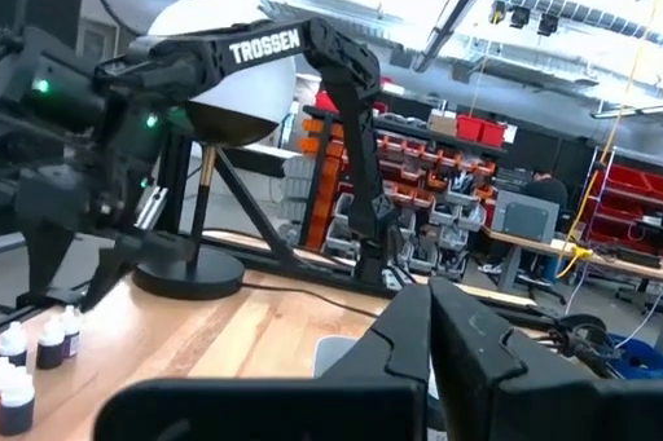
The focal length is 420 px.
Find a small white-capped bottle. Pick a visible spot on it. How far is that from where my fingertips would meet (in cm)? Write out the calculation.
Where the fingertips would meet: at (428, 293), depth: about 10.9 cm
Small white-capped bottle: at (52, 339), depth: about 36.9 cm
Forward = object depth - fingertip depth = 36.9 - 10.9 = 26.0 cm
Right of the fingertips: about -30.6 cm
Down from the fingertips: about 8.6 cm
Straight-line distance = sqrt(forward^2 + right^2 + down^2) = sqrt(26.0^2 + (-30.6)^2 + 8.6^2) = 41.1 cm
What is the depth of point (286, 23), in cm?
48.4
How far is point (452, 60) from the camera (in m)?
4.707
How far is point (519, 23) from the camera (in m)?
4.160
